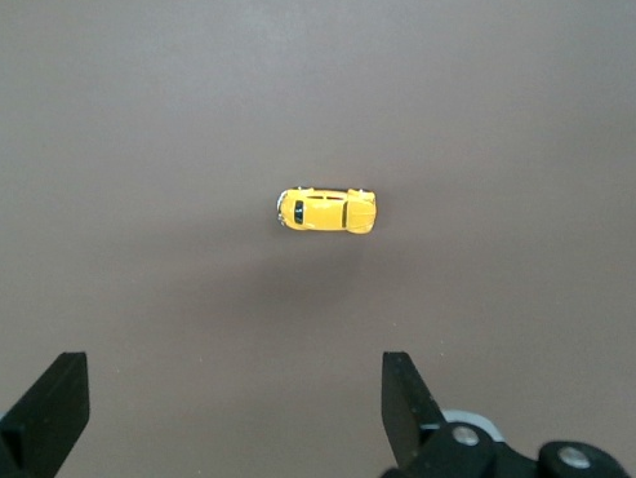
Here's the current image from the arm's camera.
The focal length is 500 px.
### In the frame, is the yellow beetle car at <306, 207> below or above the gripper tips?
above

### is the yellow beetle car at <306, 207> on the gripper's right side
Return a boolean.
true

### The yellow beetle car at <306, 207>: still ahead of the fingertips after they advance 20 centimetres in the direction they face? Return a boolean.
true

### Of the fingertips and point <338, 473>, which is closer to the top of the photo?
the fingertips

